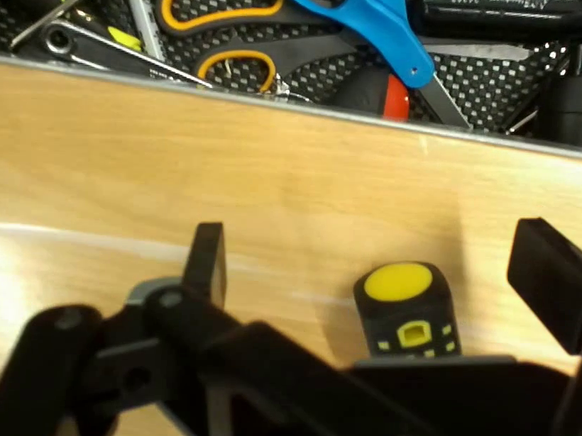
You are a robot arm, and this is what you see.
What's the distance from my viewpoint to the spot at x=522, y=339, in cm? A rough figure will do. It's 20 centimetres away.
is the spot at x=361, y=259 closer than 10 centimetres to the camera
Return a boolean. False
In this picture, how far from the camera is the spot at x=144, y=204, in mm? 188 millimetres, roughly.
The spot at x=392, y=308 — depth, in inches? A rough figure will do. 7 inches.
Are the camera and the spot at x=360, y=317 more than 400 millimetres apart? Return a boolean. False
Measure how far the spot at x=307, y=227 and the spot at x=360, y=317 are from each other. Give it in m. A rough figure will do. The distance is about 0.04 metres.
